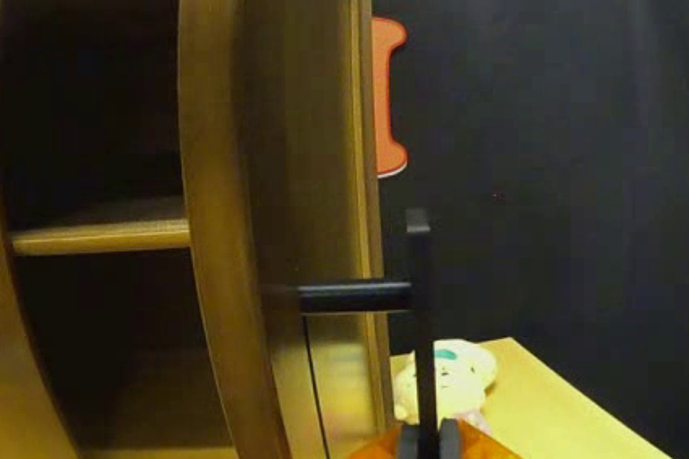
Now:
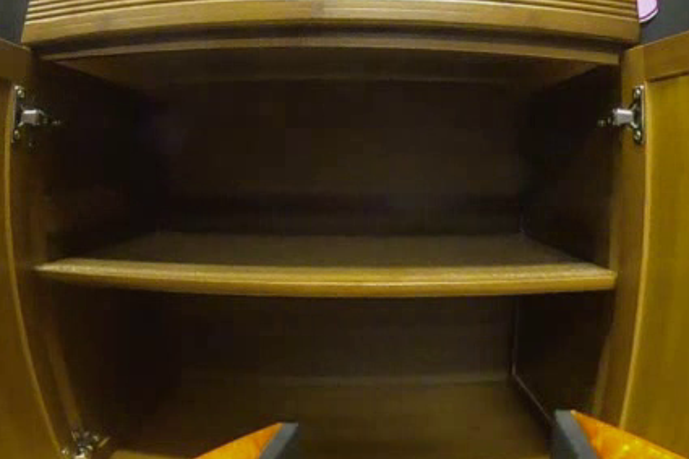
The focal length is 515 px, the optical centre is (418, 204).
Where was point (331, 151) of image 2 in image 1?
[120, 111]
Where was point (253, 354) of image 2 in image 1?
[77, 330]
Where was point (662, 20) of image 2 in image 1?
out of view
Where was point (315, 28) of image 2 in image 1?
out of view
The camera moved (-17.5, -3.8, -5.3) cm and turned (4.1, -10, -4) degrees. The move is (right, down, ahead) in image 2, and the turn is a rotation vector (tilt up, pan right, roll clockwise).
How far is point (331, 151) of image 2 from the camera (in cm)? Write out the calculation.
Match in image 1: (120, 111)
Lens distortion: too large to triangulate
Depth ~ 79.4 cm
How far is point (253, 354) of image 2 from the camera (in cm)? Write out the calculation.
Match in image 1: (77, 330)
Lens distortion: too large to triangulate
Depth ~ 84.0 cm
